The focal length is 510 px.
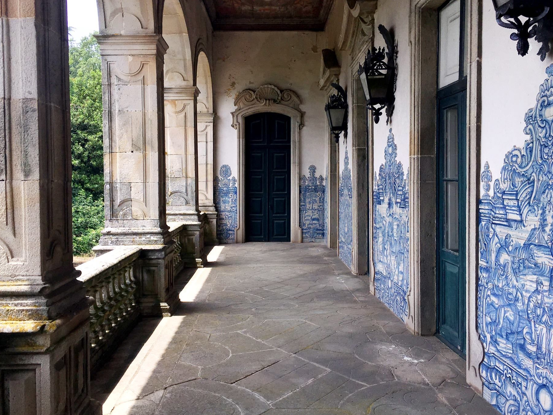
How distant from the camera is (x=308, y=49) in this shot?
39.3ft

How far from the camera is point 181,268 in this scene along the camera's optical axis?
8.05 metres

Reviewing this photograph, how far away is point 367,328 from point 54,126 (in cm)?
331

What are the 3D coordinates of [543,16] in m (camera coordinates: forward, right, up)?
(2.33, 1.21, 0.86)

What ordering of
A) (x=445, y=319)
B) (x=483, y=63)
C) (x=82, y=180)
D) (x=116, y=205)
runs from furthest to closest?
(x=82, y=180) > (x=116, y=205) > (x=445, y=319) > (x=483, y=63)

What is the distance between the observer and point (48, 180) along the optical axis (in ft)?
7.60

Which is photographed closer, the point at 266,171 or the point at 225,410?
the point at 225,410

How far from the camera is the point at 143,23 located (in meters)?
5.24

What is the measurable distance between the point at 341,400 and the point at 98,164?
18450 millimetres

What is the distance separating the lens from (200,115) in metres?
11.6

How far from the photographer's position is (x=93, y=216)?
19.1 metres

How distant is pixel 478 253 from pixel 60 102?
8.34 ft

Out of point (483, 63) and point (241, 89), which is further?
point (241, 89)

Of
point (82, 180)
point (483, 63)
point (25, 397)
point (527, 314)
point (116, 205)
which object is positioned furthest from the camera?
point (82, 180)

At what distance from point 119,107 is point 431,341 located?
381cm

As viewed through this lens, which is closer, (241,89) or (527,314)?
(527,314)

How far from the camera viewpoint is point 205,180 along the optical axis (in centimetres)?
1163

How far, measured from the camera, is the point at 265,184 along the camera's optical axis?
39.6 feet

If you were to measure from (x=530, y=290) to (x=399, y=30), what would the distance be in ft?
10.9

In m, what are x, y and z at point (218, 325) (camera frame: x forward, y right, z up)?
(4.73, -0.55, -1.12)

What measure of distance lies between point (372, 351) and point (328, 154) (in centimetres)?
734

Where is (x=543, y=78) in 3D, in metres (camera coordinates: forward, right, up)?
(2.45, 1.27, 0.62)

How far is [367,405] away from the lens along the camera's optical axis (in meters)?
3.01
